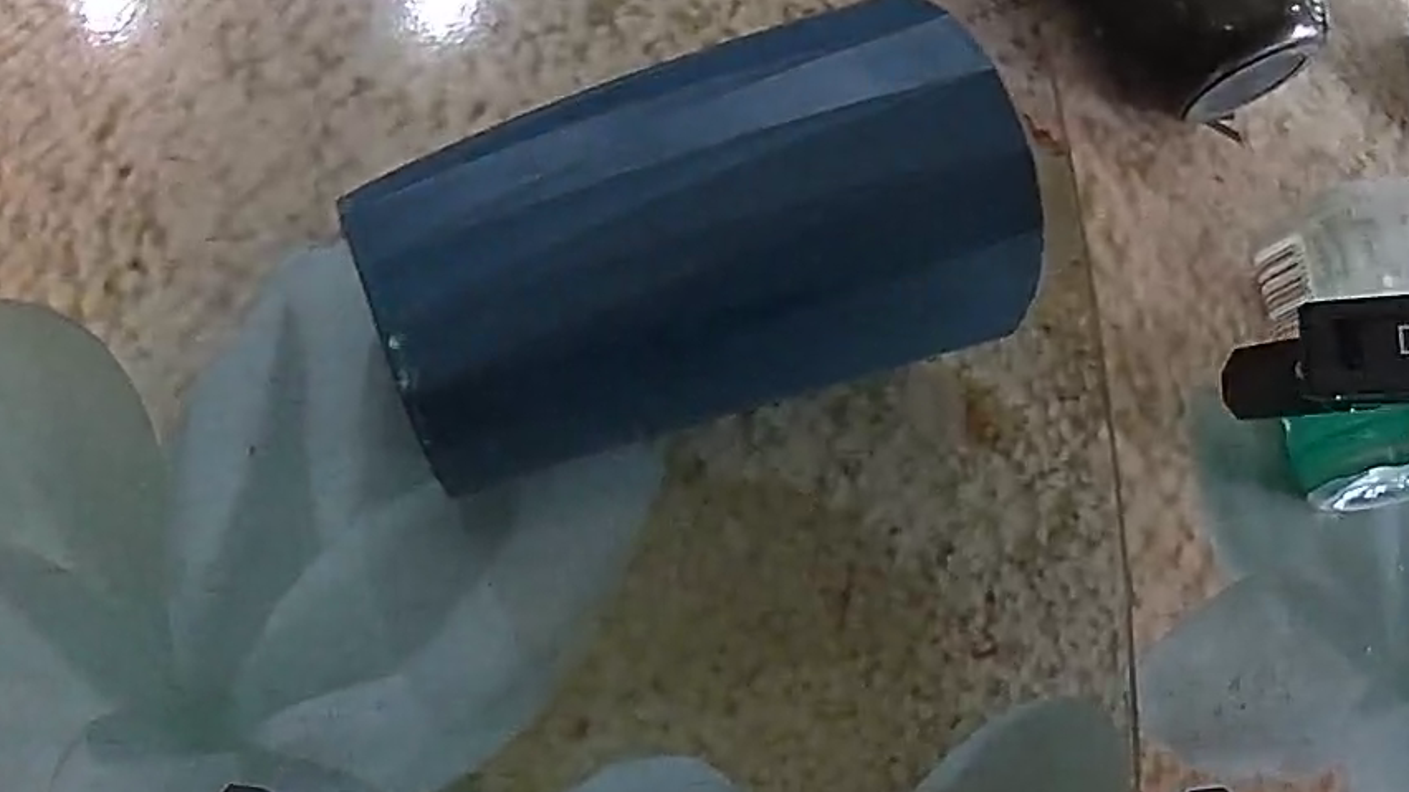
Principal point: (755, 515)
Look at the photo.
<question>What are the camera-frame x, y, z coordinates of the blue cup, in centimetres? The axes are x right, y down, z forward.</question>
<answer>-0.7, -4.1, 15.7</answer>
